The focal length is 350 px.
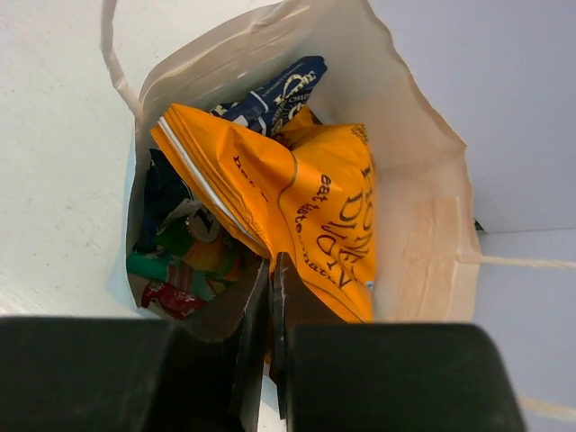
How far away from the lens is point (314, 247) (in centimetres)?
17.5

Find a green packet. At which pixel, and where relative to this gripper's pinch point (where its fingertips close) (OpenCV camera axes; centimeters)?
(148, 265), offset (-13.2, 2.8, 19.8)

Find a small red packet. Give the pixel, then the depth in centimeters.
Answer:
(171, 298), 34.9 centimeters

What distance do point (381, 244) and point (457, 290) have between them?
0.063 meters

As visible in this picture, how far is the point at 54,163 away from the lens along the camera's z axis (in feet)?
1.123

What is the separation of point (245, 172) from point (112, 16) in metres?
0.353

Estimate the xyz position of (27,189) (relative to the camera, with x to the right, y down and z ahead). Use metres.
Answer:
(-0.248, -0.030, 0.332)

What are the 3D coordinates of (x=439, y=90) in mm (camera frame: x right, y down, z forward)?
(202, -175, 466)

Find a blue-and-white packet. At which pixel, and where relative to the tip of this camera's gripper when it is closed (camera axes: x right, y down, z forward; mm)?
(283, 91), offset (3, -94, 60)

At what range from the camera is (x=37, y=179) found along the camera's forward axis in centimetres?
33.5

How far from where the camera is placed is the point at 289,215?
0.537ft

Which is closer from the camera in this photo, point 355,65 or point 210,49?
point 210,49

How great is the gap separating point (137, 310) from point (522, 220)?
0.540m

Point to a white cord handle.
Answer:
[109,49]

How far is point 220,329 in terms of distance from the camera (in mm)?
71

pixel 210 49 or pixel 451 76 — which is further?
pixel 451 76

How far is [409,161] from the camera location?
24.3 cm

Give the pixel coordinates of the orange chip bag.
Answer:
(307, 206)

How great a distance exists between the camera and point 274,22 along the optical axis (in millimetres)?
174

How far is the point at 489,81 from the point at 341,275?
37.0 centimetres

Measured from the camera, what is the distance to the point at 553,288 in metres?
0.424

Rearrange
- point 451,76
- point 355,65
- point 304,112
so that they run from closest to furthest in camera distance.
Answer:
point 355,65 < point 304,112 < point 451,76
